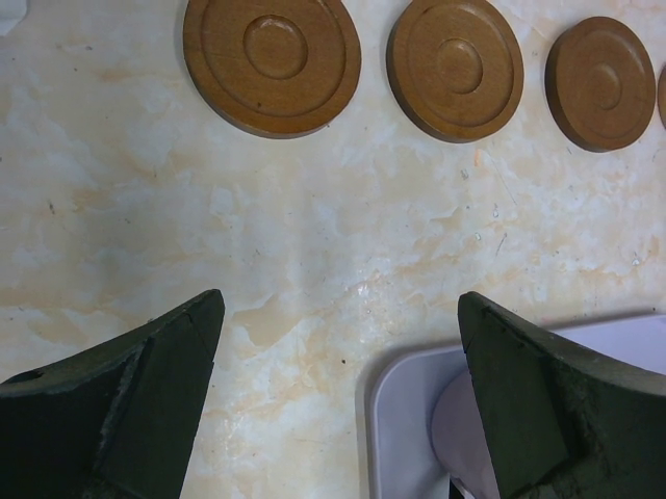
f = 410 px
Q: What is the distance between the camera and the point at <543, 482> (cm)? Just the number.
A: 8.7
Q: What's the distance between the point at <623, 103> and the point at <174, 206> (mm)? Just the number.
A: 366
